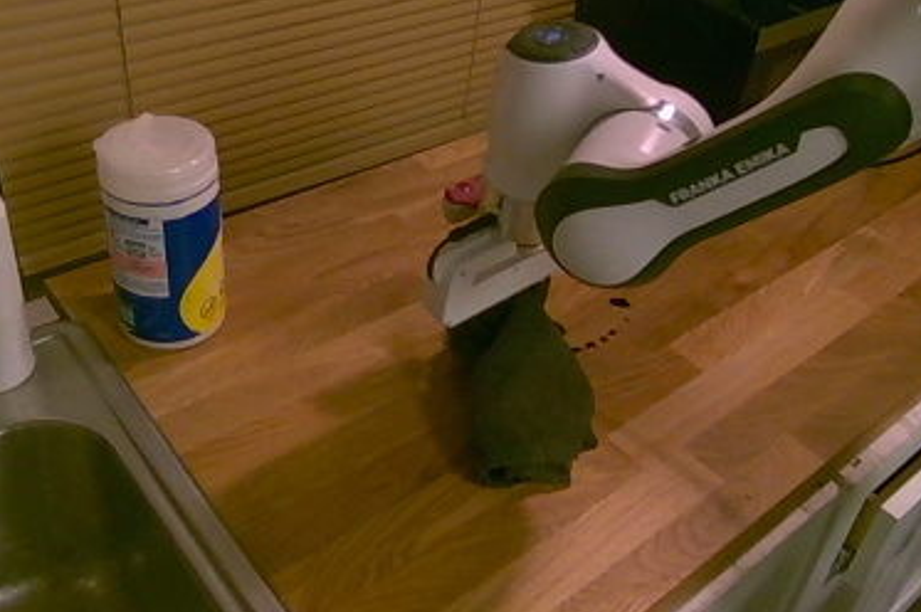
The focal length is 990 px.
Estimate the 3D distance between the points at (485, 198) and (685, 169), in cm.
23.2
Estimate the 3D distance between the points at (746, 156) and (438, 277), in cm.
30.3
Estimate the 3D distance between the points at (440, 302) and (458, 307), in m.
0.016
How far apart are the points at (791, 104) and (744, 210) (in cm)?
7.5
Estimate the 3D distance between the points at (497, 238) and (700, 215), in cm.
22.7
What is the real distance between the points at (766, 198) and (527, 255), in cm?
28.1
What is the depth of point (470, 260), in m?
0.808
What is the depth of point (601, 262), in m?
0.670
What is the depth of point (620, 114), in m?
0.728
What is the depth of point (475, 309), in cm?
85.3
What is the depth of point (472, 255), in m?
0.810
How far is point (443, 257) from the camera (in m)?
0.807
